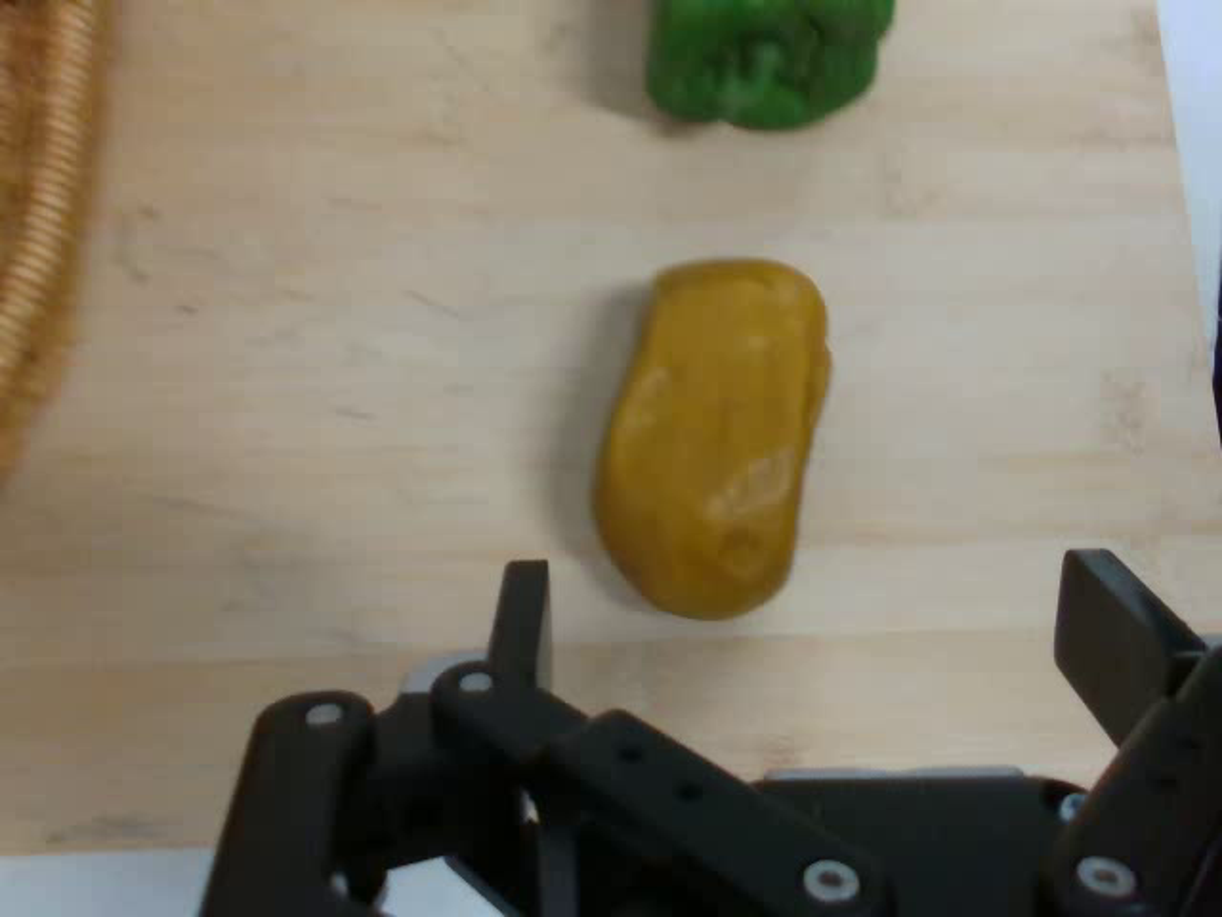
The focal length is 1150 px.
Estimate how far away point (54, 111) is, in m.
0.308
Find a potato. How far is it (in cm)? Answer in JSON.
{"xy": [715, 436], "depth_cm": 28.1}
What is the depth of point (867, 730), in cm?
29.6
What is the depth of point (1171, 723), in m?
0.121
